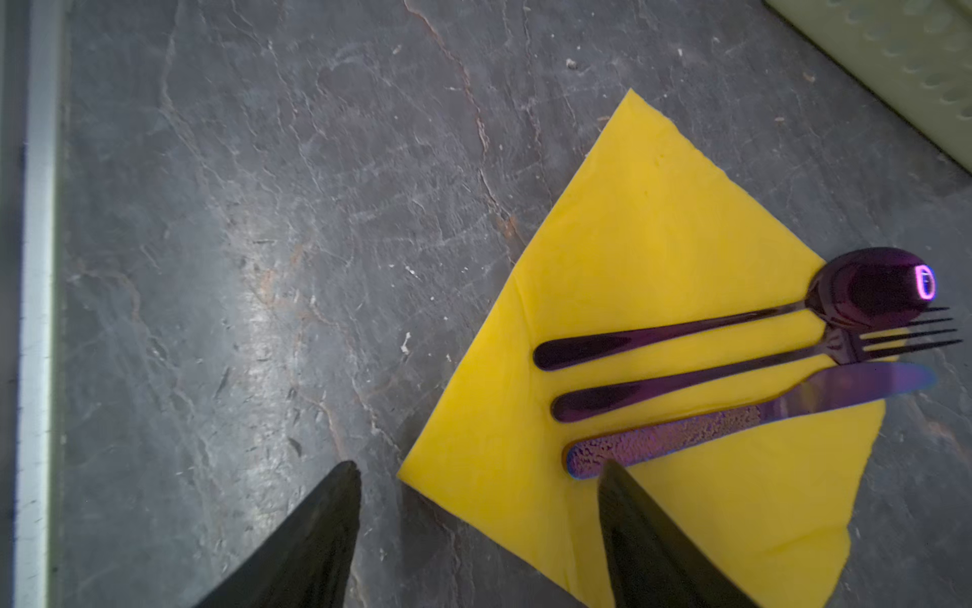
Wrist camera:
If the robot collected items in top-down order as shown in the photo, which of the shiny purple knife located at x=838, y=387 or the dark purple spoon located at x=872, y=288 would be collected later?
The shiny purple knife
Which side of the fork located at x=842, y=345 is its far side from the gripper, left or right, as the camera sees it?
Right
